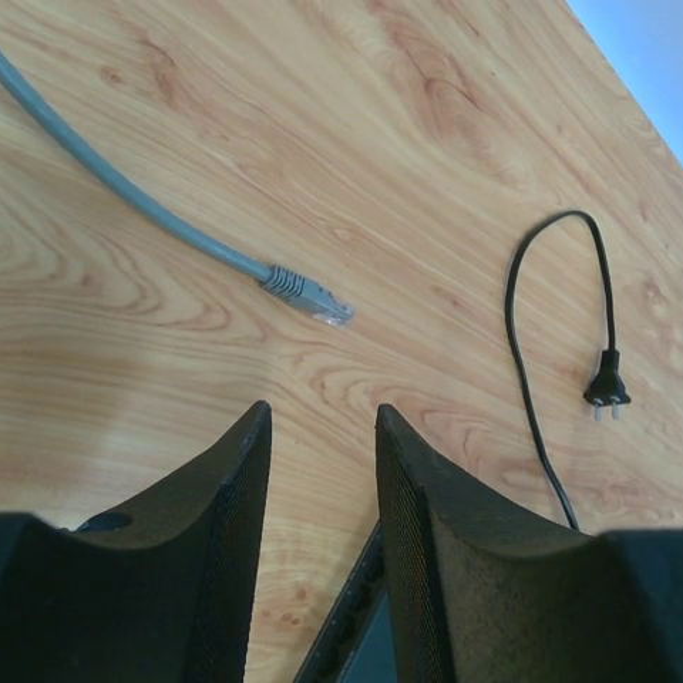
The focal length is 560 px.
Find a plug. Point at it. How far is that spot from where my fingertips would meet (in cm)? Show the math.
Where the fingertips would meet: pixel (322, 422), depth ≈ 14.9 cm
Plug: pixel (606, 390), depth ≈ 39.9 cm
Ahead = object depth - fingertip depth = 39.9 - 14.9 = 25.0 cm
Right of the fingertips ≈ 20.3 cm
Down from the fingertips ≈ 1.2 cm
Total distance = √(ahead² + right² + down²) = √(25.0² + 20.3² + 1.2²) = 32.2 cm
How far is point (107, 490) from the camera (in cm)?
19.1
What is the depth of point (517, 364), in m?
0.353
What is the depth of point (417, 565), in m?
0.081
